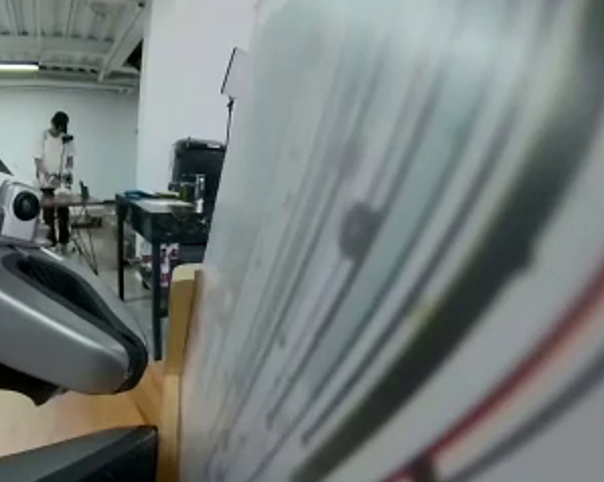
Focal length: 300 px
### Find the distance between the spot at (199, 9) and the camera. Reply in plain English.
The depth is 8.2 ft.

### The spot at (45, 331): less than 0.63 ft from camera? True or false?
true

### is the camera less than 6 ft away from the spot at (63, 86)
True or false?
false

### Is the spot at (175, 134) in front of the spot at (45, 369), as seen from the camera? True or false?
false

